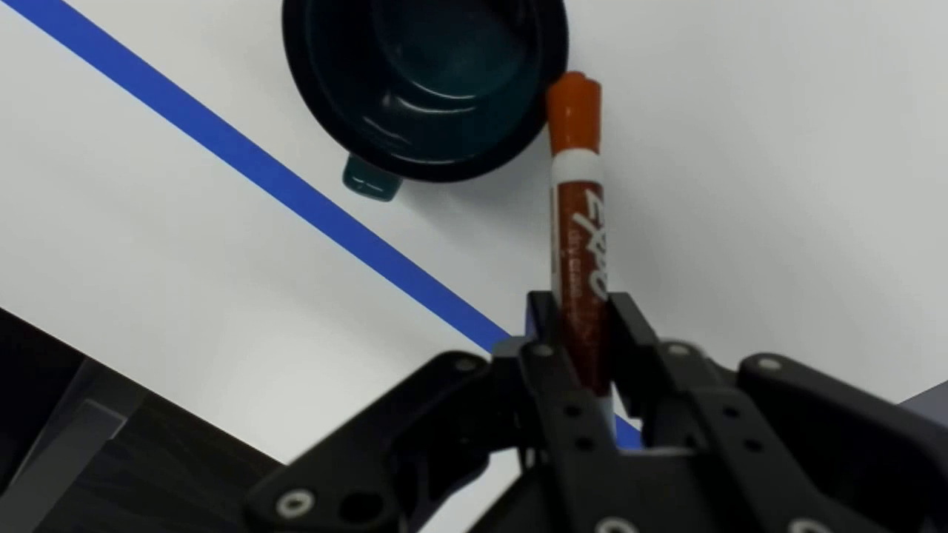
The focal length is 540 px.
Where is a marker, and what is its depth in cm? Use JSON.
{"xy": [574, 95], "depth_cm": 18.1}
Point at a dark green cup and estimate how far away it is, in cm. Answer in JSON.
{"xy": [426, 75], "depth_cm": 26.6}
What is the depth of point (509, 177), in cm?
32.0
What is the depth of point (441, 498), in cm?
11.3
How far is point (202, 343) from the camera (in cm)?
42.4
